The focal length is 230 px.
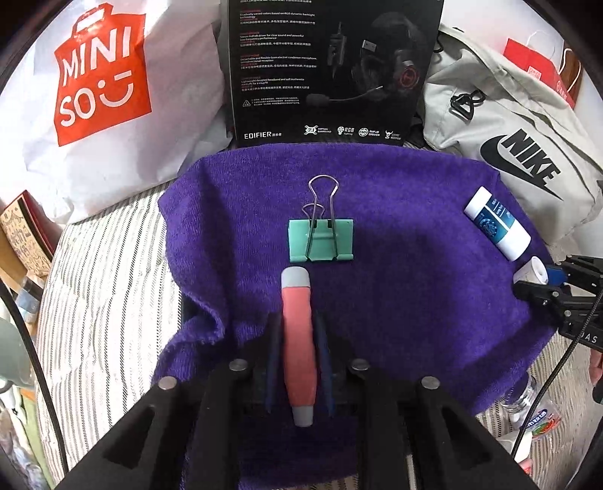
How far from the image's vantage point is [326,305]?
5.27 inches

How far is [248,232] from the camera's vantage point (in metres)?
0.156

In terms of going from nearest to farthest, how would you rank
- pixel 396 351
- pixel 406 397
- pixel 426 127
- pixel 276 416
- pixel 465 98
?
pixel 406 397, pixel 276 416, pixel 396 351, pixel 465 98, pixel 426 127

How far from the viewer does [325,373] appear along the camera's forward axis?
0.252ft

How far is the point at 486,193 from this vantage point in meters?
0.162

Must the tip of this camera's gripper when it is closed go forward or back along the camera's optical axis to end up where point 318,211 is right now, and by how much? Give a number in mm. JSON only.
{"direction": "forward", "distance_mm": 43}

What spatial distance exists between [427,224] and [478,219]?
64mm

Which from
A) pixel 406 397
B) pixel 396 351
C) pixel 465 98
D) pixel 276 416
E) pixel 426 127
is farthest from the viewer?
pixel 426 127

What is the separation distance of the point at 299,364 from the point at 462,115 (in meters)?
0.312

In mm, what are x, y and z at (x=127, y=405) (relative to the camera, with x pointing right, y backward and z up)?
(-109, -95, -92)

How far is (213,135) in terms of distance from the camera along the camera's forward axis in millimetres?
193

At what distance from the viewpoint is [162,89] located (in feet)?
0.350

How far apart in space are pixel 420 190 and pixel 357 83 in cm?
12.7

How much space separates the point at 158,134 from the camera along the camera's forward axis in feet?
0.447

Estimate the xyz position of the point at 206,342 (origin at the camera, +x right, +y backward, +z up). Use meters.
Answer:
(-0.039, -0.089, -0.034)

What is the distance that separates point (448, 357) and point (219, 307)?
0.141 metres

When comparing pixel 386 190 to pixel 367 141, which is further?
pixel 367 141

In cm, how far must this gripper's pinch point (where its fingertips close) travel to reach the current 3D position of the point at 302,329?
1.6

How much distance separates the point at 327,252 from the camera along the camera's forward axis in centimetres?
14.6

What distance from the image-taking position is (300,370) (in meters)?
0.103

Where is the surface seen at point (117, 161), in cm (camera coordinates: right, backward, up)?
(-14.3, -12.8, 7.9)

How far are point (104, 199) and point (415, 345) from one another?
0.276 metres

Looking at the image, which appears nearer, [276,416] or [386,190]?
[276,416]

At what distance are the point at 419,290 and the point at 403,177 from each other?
4.48 inches

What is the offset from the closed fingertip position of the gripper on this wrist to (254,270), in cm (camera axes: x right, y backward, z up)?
(-2.7, -1.2, 2.9)

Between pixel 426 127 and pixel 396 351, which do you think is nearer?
pixel 396 351

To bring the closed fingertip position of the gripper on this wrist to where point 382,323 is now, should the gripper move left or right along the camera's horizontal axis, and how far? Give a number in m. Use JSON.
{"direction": "right", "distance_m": 0.051}
